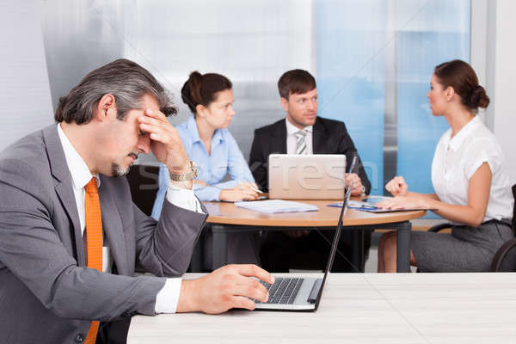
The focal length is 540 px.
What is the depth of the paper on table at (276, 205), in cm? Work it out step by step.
Edge pixels: (236, 206), (316, 206)
Physical span ≈ 36.7 cm
Span in pixels = 316 − 236 = 80 px
Depth = focal length × physical span / span in pixels = 540 × 36.7 / 80 = 247.7 cm
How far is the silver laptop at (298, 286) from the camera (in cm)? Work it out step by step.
Edge pixels: (351, 182), (309, 311)
Physical span ≈ 29.6 cm
Span in pixels = √((351 − 309)² + (311 − 182)²) = 136 px
Depth = focal length × physical span / span in pixels = 540 × 29.6 / 136 = 117.5 cm
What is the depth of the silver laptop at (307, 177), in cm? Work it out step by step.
Edge pixels: (268, 176), (345, 177)
Physical span ≈ 38.6 cm
Span in pixels = √((345 − 268)² + (177 − 176)²) = 77 px
Depth = focal length × physical span / span in pixels = 540 × 38.6 / 77 = 270.7 cm
